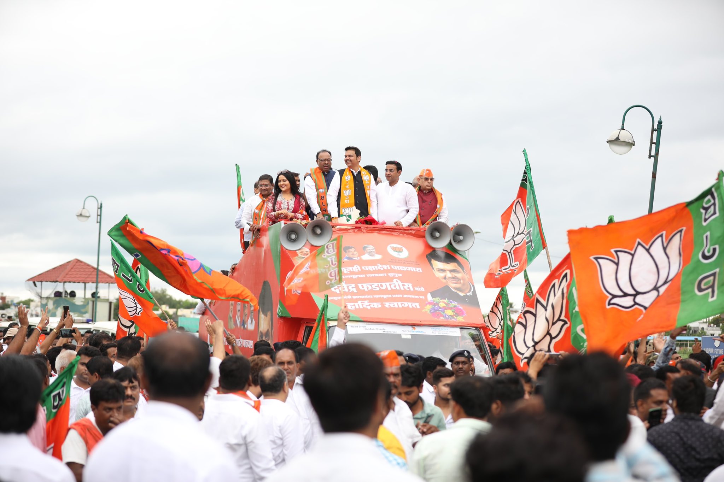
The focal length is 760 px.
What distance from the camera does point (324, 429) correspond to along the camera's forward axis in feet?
8.85

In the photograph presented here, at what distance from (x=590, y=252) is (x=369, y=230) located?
4.98 metres

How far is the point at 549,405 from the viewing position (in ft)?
8.52

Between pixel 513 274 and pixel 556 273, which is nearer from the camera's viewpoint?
pixel 556 273

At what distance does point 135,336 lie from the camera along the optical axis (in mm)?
9172

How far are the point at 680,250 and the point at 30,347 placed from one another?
6267 mm

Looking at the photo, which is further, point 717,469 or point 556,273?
point 556,273

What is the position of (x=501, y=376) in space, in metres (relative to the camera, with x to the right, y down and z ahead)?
(0.90, 0.87, 4.89)

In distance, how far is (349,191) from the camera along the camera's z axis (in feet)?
41.8

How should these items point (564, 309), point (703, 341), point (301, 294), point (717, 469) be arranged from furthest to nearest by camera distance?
1. point (703, 341)
2. point (301, 294)
3. point (564, 309)
4. point (717, 469)

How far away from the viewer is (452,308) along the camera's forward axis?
1043 centimetres

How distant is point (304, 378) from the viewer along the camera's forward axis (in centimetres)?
275

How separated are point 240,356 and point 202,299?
528 cm

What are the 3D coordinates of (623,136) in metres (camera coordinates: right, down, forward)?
(4.92, -1.97, 14.30)

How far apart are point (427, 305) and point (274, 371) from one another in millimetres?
4936

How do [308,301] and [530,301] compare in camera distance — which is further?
[308,301]

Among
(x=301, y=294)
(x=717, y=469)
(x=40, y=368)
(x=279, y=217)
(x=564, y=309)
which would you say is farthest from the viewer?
(x=279, y=217)

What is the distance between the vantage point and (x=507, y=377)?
486cm

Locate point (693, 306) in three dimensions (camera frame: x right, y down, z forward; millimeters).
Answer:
(2687, 529, 6168)

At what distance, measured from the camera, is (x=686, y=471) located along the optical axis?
4301mm

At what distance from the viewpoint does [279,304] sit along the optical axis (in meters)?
10.9

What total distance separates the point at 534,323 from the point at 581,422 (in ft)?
17.2

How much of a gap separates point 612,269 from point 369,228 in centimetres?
510
